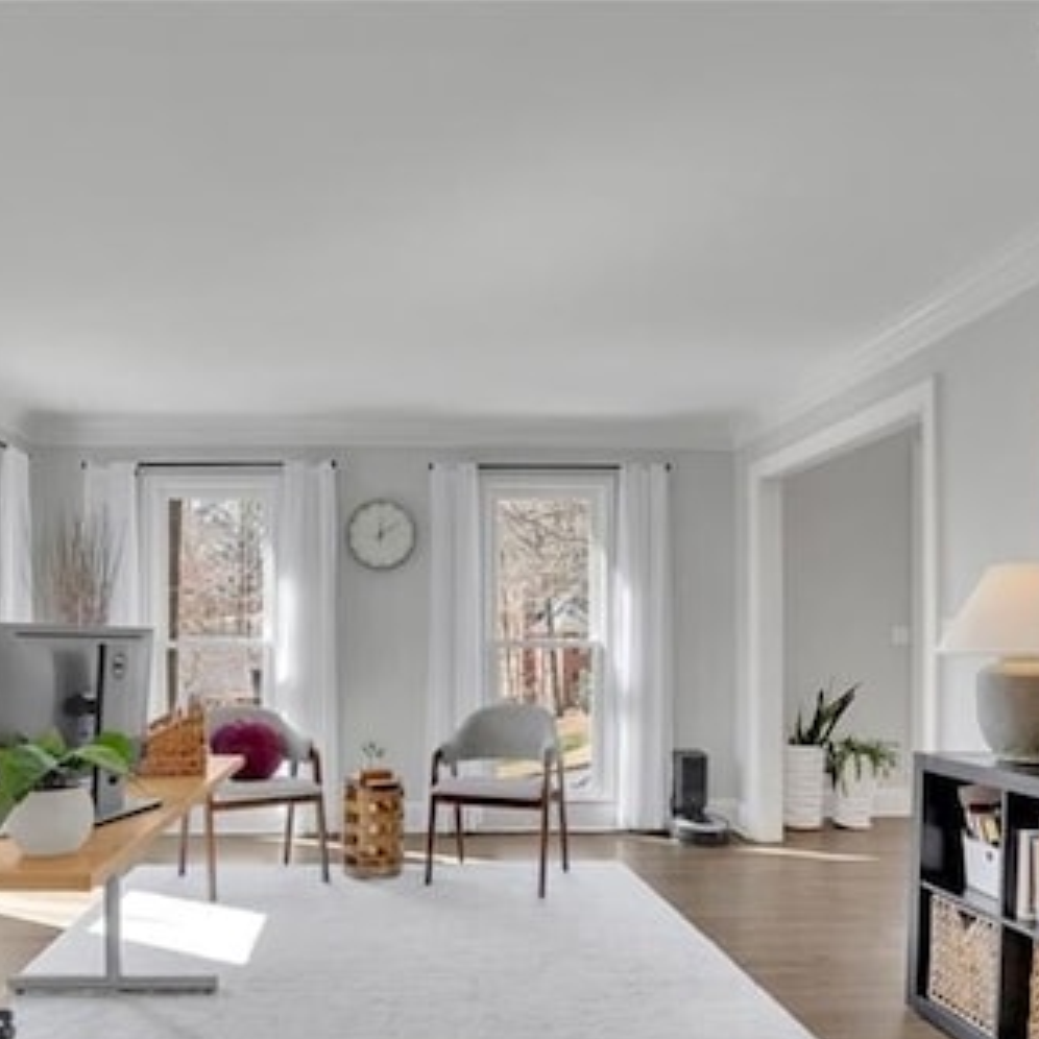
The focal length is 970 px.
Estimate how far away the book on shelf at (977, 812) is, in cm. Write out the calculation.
Opposite edges: (980, 786), (980, 843)
True size ≈ 16.4 cm
Size in pixels = 843 - 786 = 57 px
Distance from the camera = focal length * true size / size in pixels = 970 * 16.4 / 57 = 279.1 cm
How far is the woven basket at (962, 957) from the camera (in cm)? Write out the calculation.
Opposite edges: (934, 895), (993, 1035)
True size ≈ 42.9 cm
Size in pixels = sqrt((993 - 934)^2 + (1035 - 895)^2) = 152 px
Distance from the camera = focal length * true size / size in pixels = 970 * 42.9 / 152 = 273.8 cm
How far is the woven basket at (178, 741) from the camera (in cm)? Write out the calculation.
Opposite edges: (190, 705), (190, 777)
True size ≈ 21.3 cm
Size in pixels = 777 - 705 = 72 px
Distance from the camera = focal length * true size / size in pixels = 970 * 21.3 / 72 = 287.0 cm
